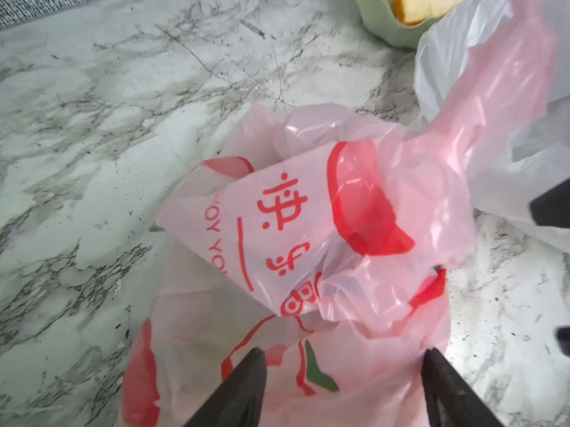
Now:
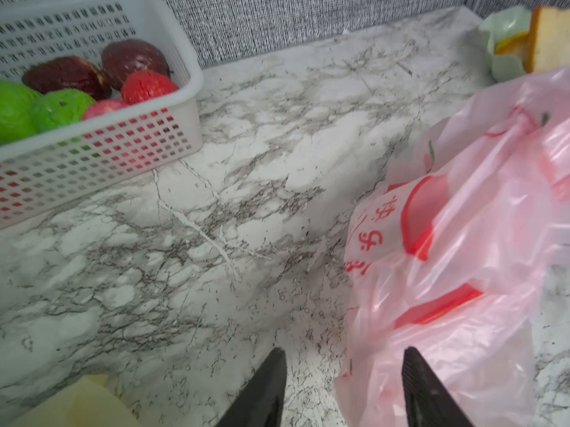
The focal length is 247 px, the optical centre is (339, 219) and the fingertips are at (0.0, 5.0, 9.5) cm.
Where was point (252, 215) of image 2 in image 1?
[11, 338]
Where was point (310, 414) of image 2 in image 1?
out of view
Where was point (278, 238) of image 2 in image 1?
[72, 362]
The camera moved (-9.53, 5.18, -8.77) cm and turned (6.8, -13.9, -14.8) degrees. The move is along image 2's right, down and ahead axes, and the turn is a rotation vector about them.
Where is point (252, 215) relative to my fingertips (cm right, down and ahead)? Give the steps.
Match in image 1: (11, 338)
Lens distortion: small
Corrected for the turn = (11, 338) rotated by (-6.8, 13.9, 14.8) degrees = (113, 277)
Disparity in x = 113 − 252 = -139 px
Pixels from centre = 113 − 339 = -226 px
Depth = (focal length × move right − pixels from centre × move ahead) / disparity = (247 × (-9.53) − (-226) × (-8.77)) / (-139) = (-2353.91 − 1982.02) / (-139) = -4335.93 / (-139) = 31.2 cm
Right of the camera = (x − centre x) × depth / focal length = (252 − 339) × 31.2 / 247 = -11.0 cm
Down from the camera = (y − centre y) × depth / focal length = (215 − 219) × 31.2 / 247 = -0.5 cm
From the fingertips = (right, down, depth) − fingertips = (-11.0, -0.5, 31.2) − (0.0, 5.0, 9.5) = (-11.0, -5.5, 21.7) cm
Between the fingers? no
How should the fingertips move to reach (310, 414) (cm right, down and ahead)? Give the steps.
Match in image 1: out of view, so can't triangulate
Estimated depth ≈ 22.5 cm
Right of the camera ≈ -2.7 cm
Down from the camera ≈ 16.7 cm
From the fingertips = (right, down, depth) − fingertips = (-2.7, 16.7, 22.5) − (0.0, 5.0, 9.5) = (-2.7, 11.7, 13.0) cm
Between the fingers? no
